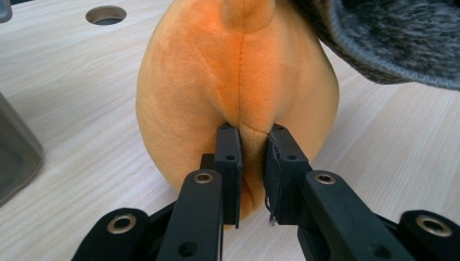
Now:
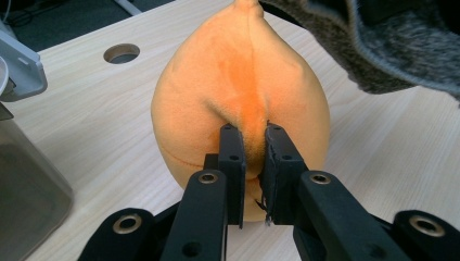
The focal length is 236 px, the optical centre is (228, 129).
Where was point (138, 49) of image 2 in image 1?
[124, 13]
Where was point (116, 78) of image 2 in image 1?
[99, 39]
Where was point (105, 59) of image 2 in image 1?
[88, 19]
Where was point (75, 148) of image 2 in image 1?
[49, 107]
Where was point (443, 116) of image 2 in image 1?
[432, 99]
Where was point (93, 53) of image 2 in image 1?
[74, 13]
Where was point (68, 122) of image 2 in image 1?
[43, 80]
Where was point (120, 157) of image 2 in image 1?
[100, 118]
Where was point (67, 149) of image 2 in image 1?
[40, 107]
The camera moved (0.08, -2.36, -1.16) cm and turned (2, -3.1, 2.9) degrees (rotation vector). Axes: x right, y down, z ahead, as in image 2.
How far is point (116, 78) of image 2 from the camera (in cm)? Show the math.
In image 1: (99, 39)
Lens distortion: small
Without the rotation = (99, 39) rotated by (-2, 3.1, -2.9) degrees = (113, 57)
Shift in y = 57 - 78 = -21 px
Pixels from centre = 57 - 129 = -72 px
Depth = (focal length * move down - pixels from centre * move ahead) / shift = (236 * (-2.36) - (-72) * (-1.16)) / (-21) = (-556.96 - 83.52) / (-21) = -640.48 / (-21) = 30.5 cm
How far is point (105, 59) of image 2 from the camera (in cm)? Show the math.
In image 1: (88, 19)
Lens distortion: small
Without the rotation = (88, 19) rotated by (-2, 3.1, -2.9) degrees = (102, 39)
Shift in y = 39 - 59 = -20 px
Pixels from centre = 39 - 129 = -90 px
Depth = (focal length * move down - pixels from centre * move ahead) / shift = (236 * (-2.36) - (-90) * (-1.16)) / (-20) = (-556.96 - 104.4) / (-20) = -661.36 / (-20) = 33.1 cm
